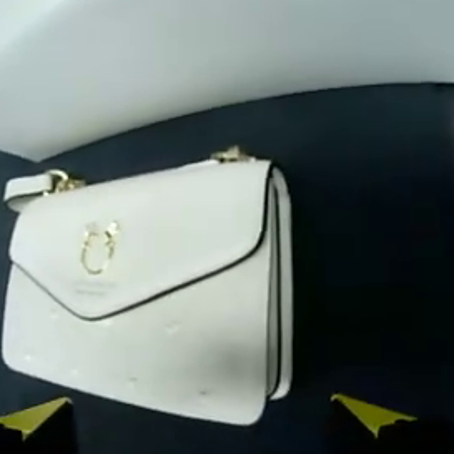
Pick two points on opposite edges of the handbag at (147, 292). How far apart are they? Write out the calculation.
Physical size ≈ 12.9 cm
Opposite edges: (147, 175), (147, 408)
Apparent size = 408 − 175 = 233 px
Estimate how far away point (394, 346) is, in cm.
17.6
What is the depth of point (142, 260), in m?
0.180
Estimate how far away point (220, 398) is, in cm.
16.0
